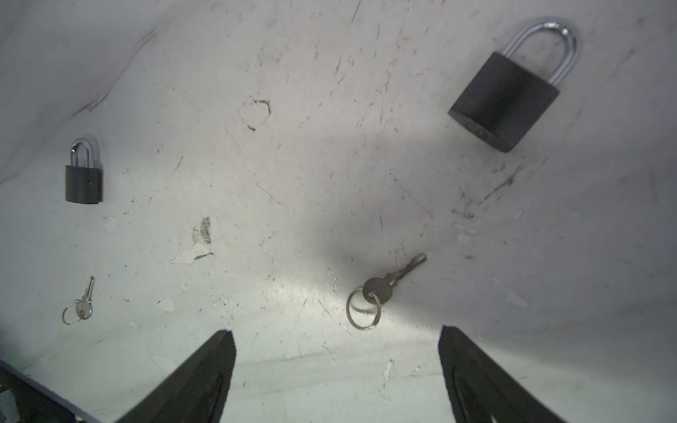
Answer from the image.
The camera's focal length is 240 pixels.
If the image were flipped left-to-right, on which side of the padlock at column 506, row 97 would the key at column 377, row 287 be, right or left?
Right.
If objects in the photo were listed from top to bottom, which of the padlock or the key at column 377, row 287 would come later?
The key.
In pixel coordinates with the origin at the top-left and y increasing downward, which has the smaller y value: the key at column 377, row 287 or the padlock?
The padlock.
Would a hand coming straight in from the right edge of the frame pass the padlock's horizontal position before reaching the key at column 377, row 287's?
Yes.
